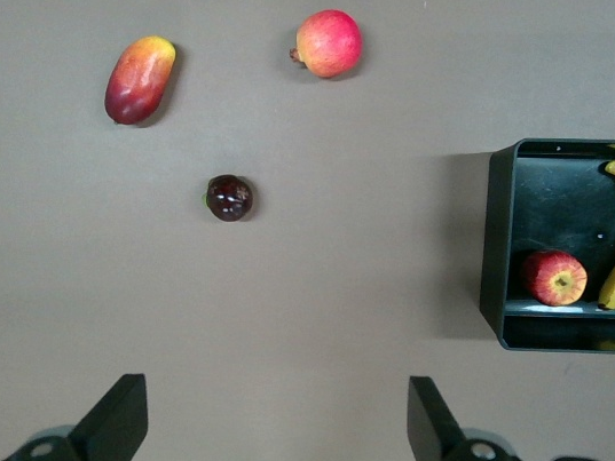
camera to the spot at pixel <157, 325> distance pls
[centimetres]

~64.0 cm

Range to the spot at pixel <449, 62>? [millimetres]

~570 mm

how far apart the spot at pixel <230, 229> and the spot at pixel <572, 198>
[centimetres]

~45.9 cm

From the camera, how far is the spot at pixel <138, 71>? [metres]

~0.540 m

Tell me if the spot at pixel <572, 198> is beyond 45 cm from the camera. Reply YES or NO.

YES

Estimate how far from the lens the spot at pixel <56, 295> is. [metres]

~0.643 m

